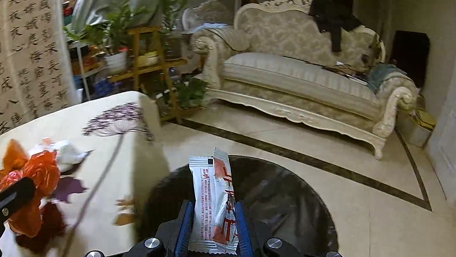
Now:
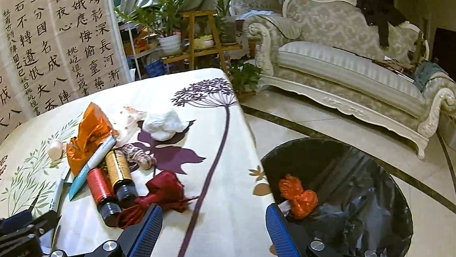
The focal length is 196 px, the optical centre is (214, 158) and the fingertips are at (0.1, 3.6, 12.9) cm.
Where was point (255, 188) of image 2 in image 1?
[116, 218]
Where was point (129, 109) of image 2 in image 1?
[47, 140]
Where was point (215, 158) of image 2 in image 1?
[93, 189]
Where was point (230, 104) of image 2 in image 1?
[127, 131]
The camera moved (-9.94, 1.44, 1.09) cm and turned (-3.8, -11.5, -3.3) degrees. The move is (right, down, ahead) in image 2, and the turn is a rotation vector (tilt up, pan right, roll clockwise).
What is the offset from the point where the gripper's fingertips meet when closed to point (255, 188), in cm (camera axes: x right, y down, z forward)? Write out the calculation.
Match in image 1: (116, 218)
Lens distortion: too large to triangulate
Depth by eye ≈ 17.5 cm
Right of the camera = (x - centre x) × depth / focal length = (255 - 214) × 17.5 / 196 = 3.7 cm
Down from the camera = (y - centre y) × depth / focal length = (188 - 158) × 17.5 / 196 = 2.7 cm
From the fingertips = (right, down, depth) - fingertips = (3.7, 2.7, 17.5) - (0.1, 3.6, 12.9) = (3.6, -0.9, 4.6) cm
Between the fingers? no
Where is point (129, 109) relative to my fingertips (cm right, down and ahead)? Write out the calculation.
Match in image 1: (47, 140)
Lens distortion: too large to triangulate
Depth by eye ≈ 27.9 cm
Right of the camera ≈ -13.2 cm
Down from the camera ≈ -7.7 cm
From the fingertips = (right, down, depth) - fingertips = (-13.2, -7.7, 27.9) - (0.1, 3.6, 12.9) = (-13.3, -11.3, 15.0) cm
Between the fingers? no
